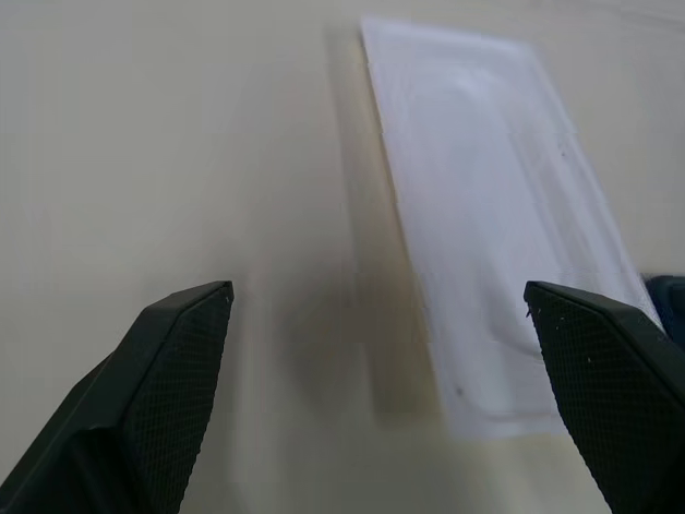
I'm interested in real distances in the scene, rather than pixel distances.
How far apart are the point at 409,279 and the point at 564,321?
0.058m

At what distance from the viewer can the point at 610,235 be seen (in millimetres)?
165

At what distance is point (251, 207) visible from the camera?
0.135 m

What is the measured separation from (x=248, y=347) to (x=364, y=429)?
0.037 metres

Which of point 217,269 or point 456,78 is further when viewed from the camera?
point 456,78

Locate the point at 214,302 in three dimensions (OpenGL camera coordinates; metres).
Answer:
(-0.027, -0.010, -0.091)

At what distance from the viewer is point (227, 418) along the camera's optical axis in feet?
0.347

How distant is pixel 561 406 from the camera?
0.284 ft

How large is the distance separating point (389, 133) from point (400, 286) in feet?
0.208

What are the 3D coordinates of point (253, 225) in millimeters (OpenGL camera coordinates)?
(-27, 10, -133)

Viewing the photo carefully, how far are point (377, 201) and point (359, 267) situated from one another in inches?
1.07

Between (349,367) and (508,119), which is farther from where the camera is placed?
(508,119)

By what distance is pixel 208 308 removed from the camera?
0.087 m

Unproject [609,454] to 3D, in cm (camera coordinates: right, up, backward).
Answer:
(4.4, -3.3, -7.1)

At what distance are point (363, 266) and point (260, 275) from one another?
3.2 centimetres

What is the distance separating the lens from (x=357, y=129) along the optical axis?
162mm

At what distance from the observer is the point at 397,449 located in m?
0.110

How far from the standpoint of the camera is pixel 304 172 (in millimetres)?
147

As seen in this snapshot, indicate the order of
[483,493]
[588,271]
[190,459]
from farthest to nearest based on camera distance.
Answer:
1. [588,271]
2. [483,493]
3. [190,459]

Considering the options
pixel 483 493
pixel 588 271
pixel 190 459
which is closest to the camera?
pixel 190 459

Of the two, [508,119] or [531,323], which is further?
[508,119]

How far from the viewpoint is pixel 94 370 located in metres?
0.063

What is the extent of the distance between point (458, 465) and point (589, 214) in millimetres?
114
